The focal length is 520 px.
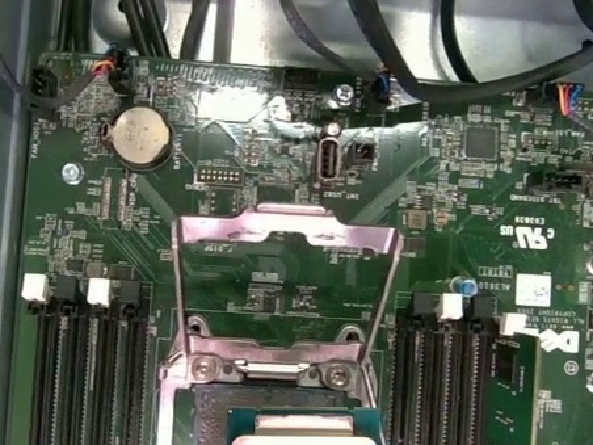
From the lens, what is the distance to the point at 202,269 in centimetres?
18.4

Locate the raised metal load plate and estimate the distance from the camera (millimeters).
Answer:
(287,264), 187 millimeters

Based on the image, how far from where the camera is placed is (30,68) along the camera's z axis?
0.180 metres

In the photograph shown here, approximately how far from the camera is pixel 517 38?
21.8cm

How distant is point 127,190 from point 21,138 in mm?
41

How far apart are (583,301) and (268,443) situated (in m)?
0.130

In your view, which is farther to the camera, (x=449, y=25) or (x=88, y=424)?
(x=449, y=25)

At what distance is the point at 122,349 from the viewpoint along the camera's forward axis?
17.6 cm

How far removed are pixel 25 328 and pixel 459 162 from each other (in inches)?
6.57

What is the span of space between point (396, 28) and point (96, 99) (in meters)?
0.120

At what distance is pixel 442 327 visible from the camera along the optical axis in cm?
17.7

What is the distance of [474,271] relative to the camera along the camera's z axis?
193 millimetres

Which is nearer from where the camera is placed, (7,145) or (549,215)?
(7,145)

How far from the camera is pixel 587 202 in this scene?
20.0cm

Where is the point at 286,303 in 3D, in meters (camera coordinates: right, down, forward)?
(-0.004, 0.029, 0.186)

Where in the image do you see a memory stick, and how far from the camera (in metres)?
(504, 433), 0.170 metres

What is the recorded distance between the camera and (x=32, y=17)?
0.602 feet

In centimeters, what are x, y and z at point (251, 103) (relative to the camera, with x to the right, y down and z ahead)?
(-1.7, -4.3, 19.2)
